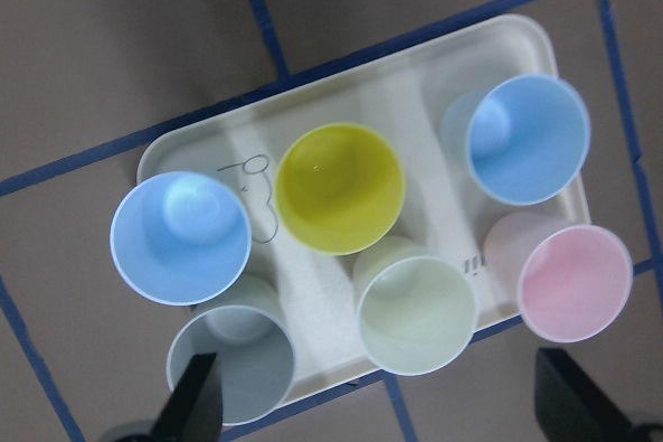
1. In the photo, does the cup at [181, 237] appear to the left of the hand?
Yes
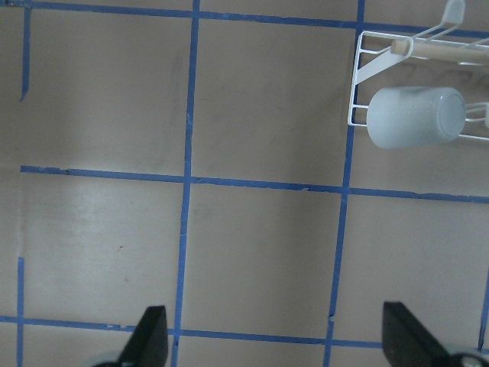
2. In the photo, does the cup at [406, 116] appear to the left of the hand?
No
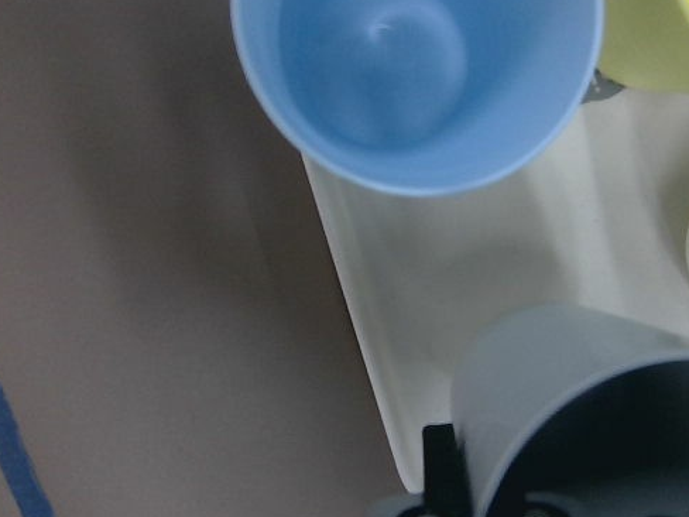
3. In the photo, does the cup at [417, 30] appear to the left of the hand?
Yes
